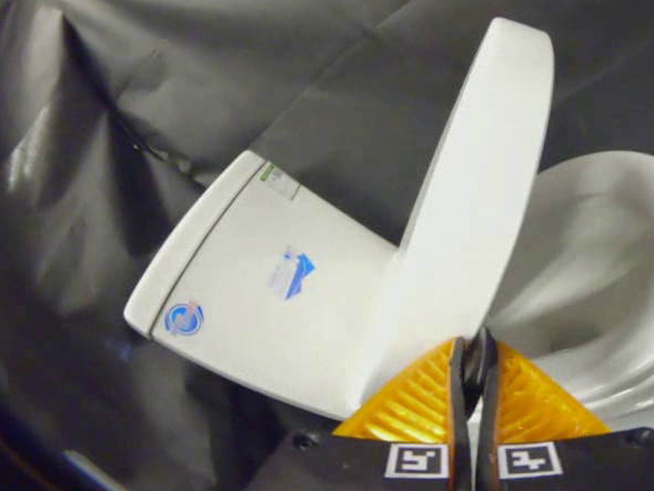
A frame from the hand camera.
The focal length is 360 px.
Relative to the camera, the tank carrying small blue stickers at (292, 273) sits at a depth of 47 cm.
Comparing how far the toilet lid at (475, 202) and the green-edged label at (275, 177) are from the camera, the farther is the green-edged label.
From the viewpoint of this photo, point (525, 438) is 7 cm away.
Seen from the camera, point (436, 370) lies at a depth of 11 cm.
The photo places point (211, 138) at a depth of 72 cm.
Point (219, 20) sits 58 cm from the camera.
From the lens, point (283, 112) is about 66 cm away.
Comparing how far point (425, 36) and point (604, 439) are from the camera, the nearer is point (604, 439).
